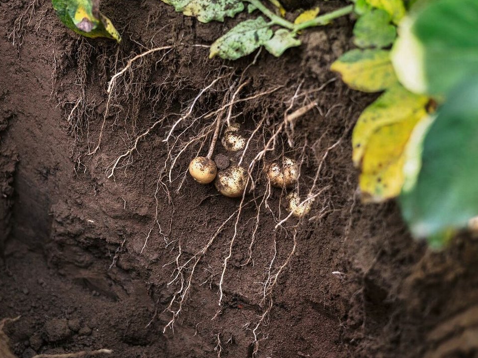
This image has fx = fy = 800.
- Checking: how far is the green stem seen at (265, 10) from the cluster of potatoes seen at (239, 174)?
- Around 0.154 m
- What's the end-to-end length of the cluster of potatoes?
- Around 0.118 m
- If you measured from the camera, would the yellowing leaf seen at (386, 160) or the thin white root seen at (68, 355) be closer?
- The yellowing leaf
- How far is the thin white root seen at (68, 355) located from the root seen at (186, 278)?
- Around 0.138 m
